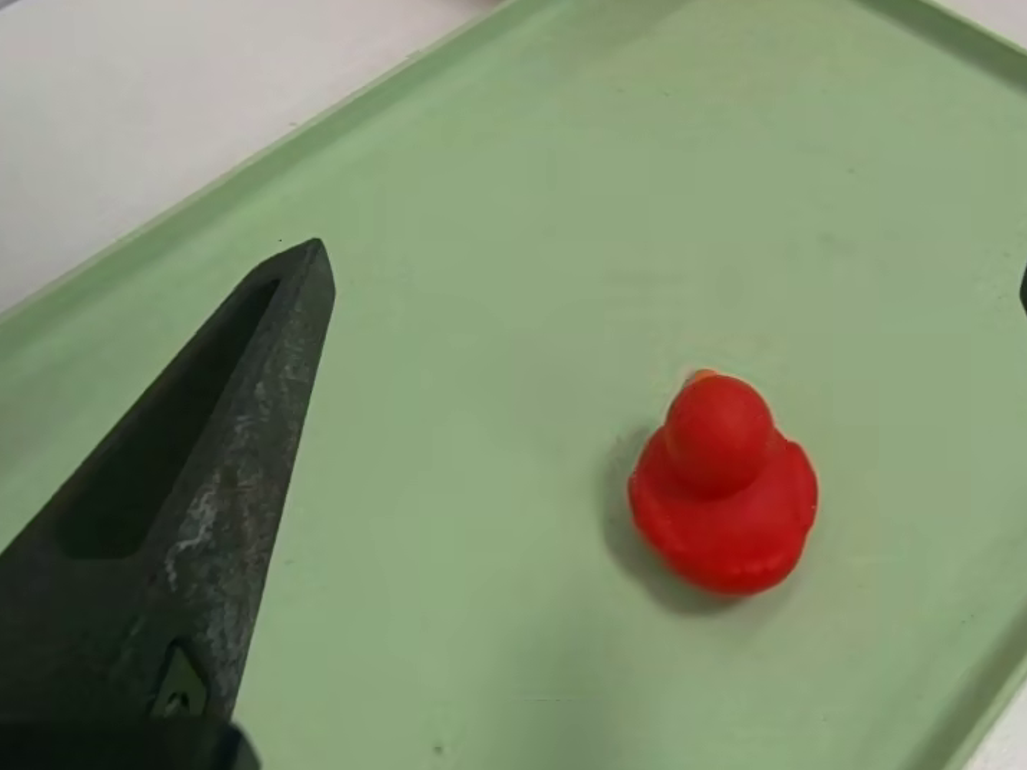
the red duck distance from lens: 22 cm
breadth of the red duck: 4 cm
